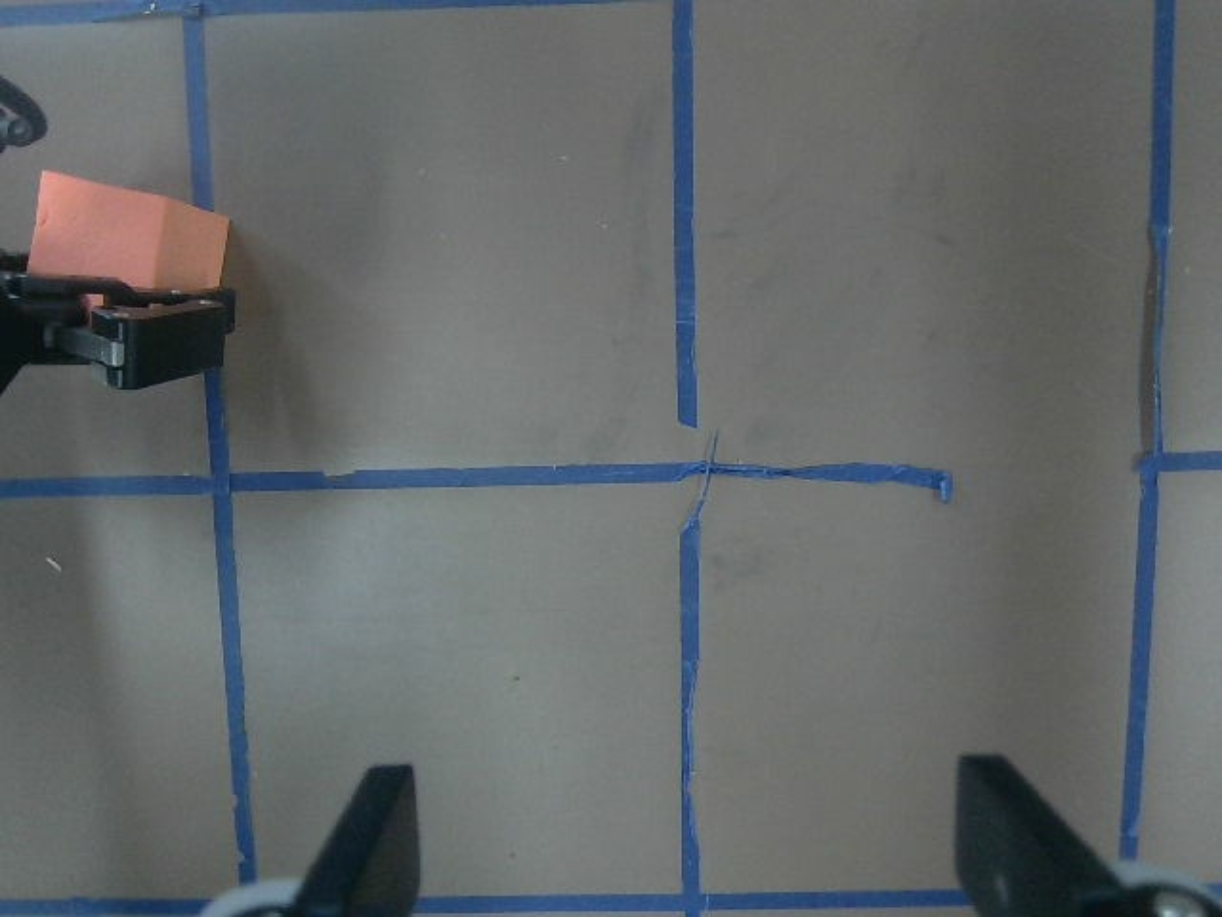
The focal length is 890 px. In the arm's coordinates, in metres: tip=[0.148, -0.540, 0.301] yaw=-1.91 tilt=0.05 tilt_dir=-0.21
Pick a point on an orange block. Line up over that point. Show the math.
Orange block: pixel (96, 230)
Where the gripper would land: (647, 542)
Gap right in the picture ≈ -0.238 m
Gap up in the picture ≈ 0.152 m
Picture right, in the arm's axes = (cos(yaw), sin(yaw)) = (cos(-1.91), sin(-1.91)) = (-0.333, -0.943)
Picture up, in the arm's axes = (-sin(yaw), cos(yaw)) = (0.943, -0.333)
Move = gap right * picture right + gap up * picture up = -0.238 * (-0.333, -0.943) + 0.152 * (0.943, -0.333) = (0.223, 0.174) m
New position = tip + move = (0.148, -0.540) + (0.223, 0.174) = (0.371, -0.366) m
Distance to move = sqrt(0.223^2 + 0.174^2) = 0.283 m
Already lined up (within 0.02 m)? 0.283 >= 0.02, so no
